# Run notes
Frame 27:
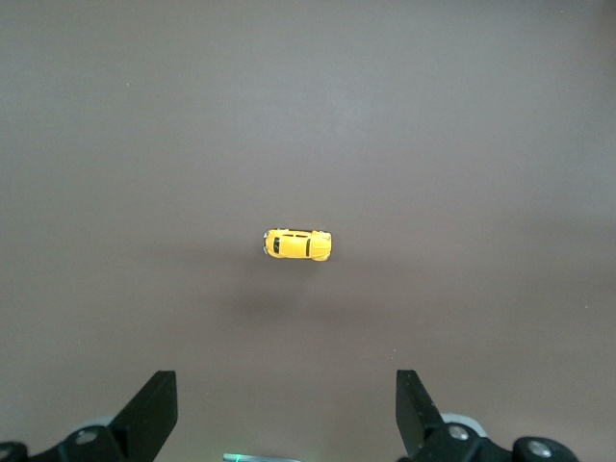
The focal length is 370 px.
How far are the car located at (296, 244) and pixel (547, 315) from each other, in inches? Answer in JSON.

{"result_in": 17.9}

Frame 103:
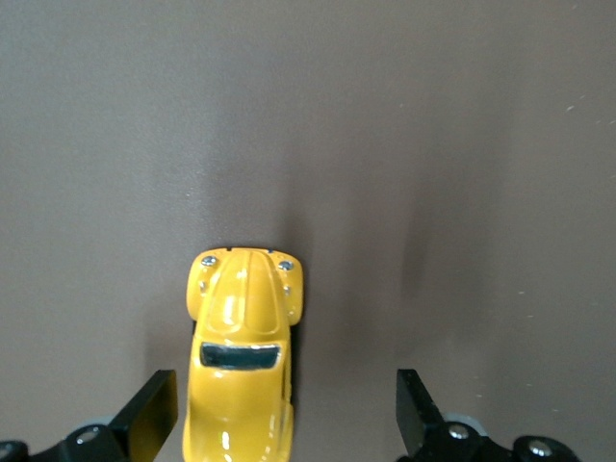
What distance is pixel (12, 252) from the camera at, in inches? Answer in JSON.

{"result_in": 6.2}

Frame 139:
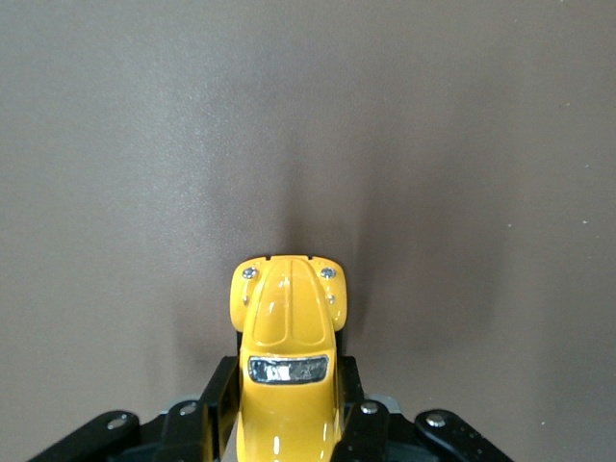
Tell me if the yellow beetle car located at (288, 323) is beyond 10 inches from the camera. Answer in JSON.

{"result": false}

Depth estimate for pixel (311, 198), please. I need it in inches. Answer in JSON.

{"result_in": 6.3}

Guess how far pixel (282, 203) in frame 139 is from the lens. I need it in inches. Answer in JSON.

{"result_in": 6.2}

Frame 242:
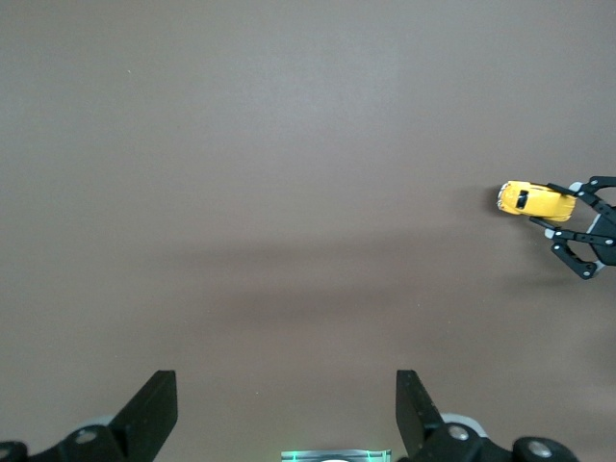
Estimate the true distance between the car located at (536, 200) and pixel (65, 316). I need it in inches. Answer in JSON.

{"result_in": 29.1}

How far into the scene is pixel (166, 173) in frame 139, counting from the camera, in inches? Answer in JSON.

{"result_in": 6.0}

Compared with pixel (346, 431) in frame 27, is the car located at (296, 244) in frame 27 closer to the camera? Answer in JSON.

{"result": true}

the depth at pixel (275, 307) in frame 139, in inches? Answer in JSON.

{"result_in": 5.5}

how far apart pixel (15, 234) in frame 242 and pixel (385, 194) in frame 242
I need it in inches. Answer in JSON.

{"result_in": 22.4}

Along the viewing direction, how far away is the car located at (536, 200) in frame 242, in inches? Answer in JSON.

{"result_in": 20.6}

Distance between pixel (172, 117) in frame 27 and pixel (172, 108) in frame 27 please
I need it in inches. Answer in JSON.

{"result_in": 0.6}

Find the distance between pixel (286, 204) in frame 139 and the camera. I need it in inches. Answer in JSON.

{"result_in": 6.2}

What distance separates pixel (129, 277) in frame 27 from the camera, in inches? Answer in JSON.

{"result_in": 24.8}

